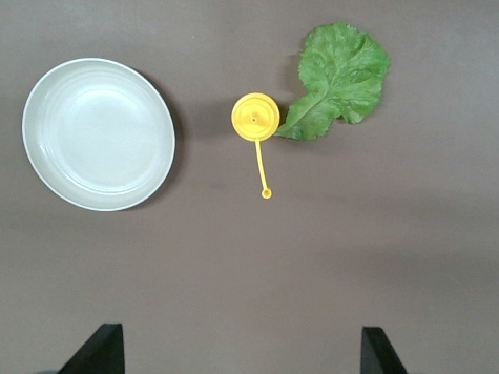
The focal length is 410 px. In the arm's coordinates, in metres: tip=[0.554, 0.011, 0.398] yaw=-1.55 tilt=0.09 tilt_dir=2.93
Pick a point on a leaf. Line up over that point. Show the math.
Leaf: pixel (344, 65)
Going straight down, the gripper lands at: (267, 172)
Error right in the image ≈ 0.100 m
Error up in the image ≈ 0.138 m
Image right, in the arm's axes = (cos(yaw), sin(yaw)) = (cos(-1.55), sin(-1.55)) = (0.021, -1.000)
Image up, in the arm's axes = (-sin(yaw), cos(yaw)) = (1.000, 0.021)
Move = error right * image right + error up * image up = 0.100 * (0.021, -1.000) + 0.138 * (1.000, 0.021) = (0.140, -0.097) m
New position = tip + move = (0.554, 0.011) + (0.140, -0.097) = (0.694, -0.086) m
Length of the move = sqrt(0.140^2 + (-0.097)^2) = 0.170 m
Lined up before the move (within 0.02 m)? 0.170 >= 0.02, so no
